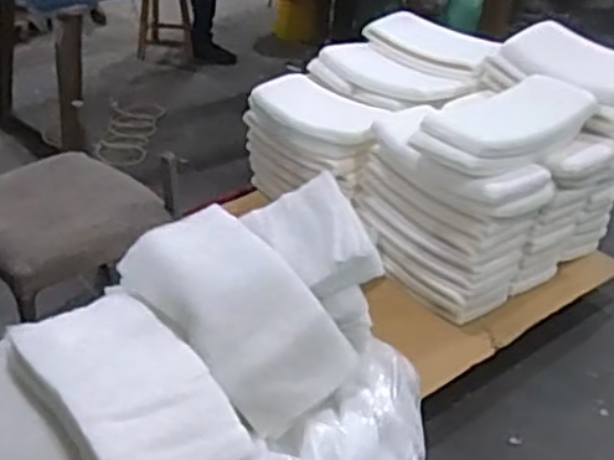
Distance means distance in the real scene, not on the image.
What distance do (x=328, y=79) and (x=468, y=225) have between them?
30.37 inches

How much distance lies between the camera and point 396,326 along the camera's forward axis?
216.7cm

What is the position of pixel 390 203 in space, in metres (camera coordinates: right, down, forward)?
(0.224, -0.070, 2.171)

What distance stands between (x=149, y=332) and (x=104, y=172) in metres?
0.685

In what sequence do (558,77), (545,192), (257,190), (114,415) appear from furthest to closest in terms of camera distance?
(257,190) → (558,77) → (545,192) → (114,415)

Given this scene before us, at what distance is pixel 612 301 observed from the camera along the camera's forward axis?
92.06 inches

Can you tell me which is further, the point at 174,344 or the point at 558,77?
the point at 558,77

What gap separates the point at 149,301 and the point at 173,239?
141mm

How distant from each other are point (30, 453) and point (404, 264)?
1184 mm

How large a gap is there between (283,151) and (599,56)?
0.880 metres

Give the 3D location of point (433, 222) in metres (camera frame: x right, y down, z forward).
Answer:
(0.322, -0.017, 2.048)

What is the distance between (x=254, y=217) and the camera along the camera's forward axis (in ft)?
5.247

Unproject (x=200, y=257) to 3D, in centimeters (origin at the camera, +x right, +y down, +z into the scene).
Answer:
(-21.6, 5.5, 153.9)

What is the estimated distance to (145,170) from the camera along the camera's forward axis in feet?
9.209

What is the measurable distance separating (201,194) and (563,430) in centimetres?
134.2

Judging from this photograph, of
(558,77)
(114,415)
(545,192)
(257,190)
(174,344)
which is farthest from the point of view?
(257,190)

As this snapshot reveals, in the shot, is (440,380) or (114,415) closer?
(114,415)

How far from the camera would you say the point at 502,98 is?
213.4cm

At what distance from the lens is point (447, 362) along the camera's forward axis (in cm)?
202.4

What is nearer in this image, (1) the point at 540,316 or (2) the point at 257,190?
(1) the point at 540,316

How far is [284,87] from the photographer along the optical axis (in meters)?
2.377

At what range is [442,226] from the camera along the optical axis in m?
2.029

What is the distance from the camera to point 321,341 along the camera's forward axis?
4.750ft
